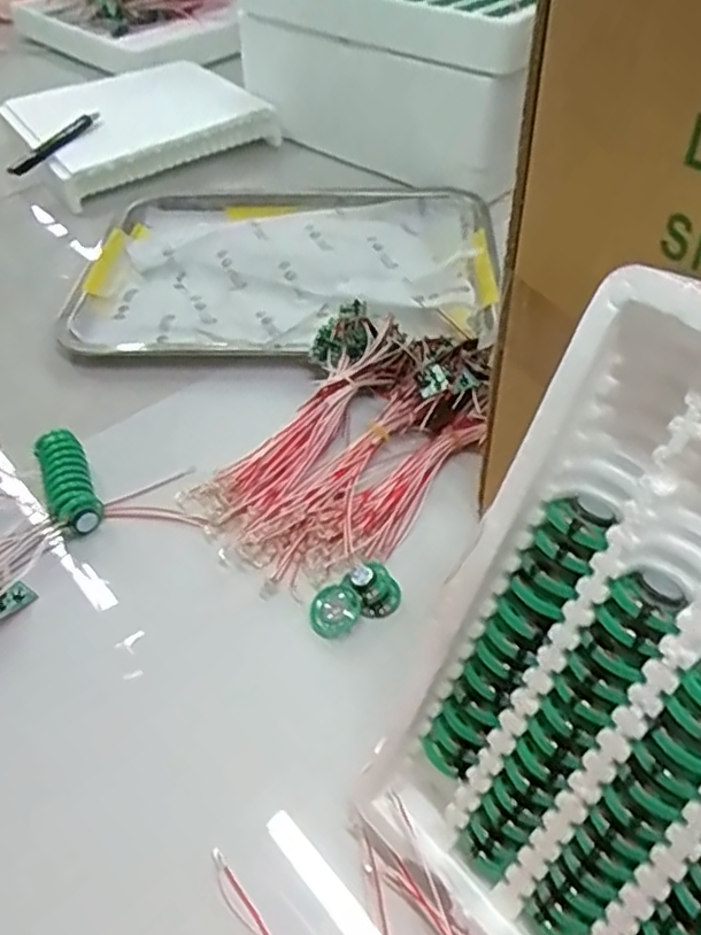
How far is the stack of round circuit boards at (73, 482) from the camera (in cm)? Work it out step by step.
Endpoints: (49, 431), (84, 535)
True span ≈ 7.1 cm
Span in pixels = √((84 - 49)² + (535 - 431)²) = 110 px
Focal length ≈ 730 px
Depth = focal length · true span / span in pixels = 730 · 7.1 / 110 = 47.1 cm
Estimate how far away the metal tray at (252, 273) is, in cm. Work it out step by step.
Endpoints: (71, 290), (499, 281)
True span ≈ 37.1 cm
Span in pixels = √((499 - 71)² + (290 - 281)²) = 428 px
Depth = focal length · true span / span in pixels = 730 · 37.1 / 428 = 63.3 cm
